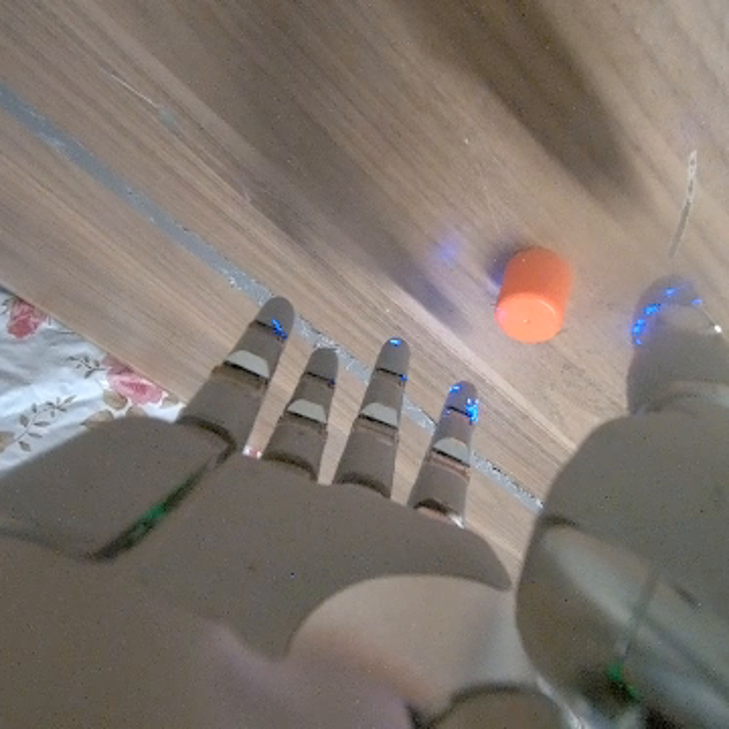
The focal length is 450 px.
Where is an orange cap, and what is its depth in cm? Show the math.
Location: (539, 274)
Opposite edges: (503, 287), (565, 303)
Size in pixels = sqrt((565 - 503)^2 + (303 - 287)^2) = 64 px
Actual size: about 2.4 cm
Depth = focal length * actual size / size in pixels = 450 * 2.4 / 64 = 16.9 cm
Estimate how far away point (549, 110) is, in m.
0.142
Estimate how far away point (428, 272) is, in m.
0.212
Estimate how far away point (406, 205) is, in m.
0.188
